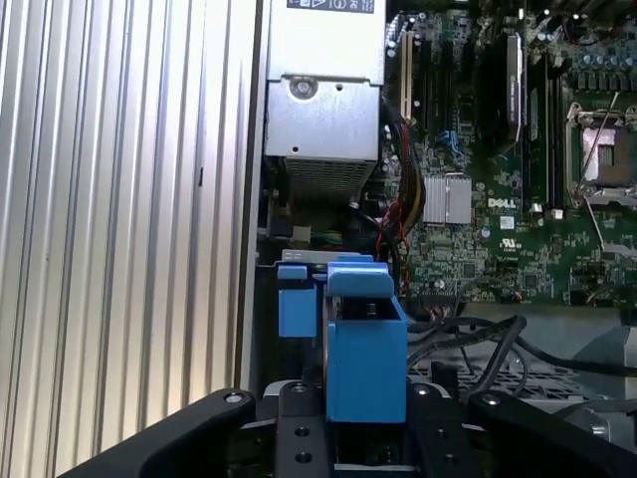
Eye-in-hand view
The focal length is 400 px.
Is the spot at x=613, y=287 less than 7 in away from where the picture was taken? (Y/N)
N
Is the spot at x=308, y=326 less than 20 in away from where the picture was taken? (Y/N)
Y
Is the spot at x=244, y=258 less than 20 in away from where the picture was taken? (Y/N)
Y
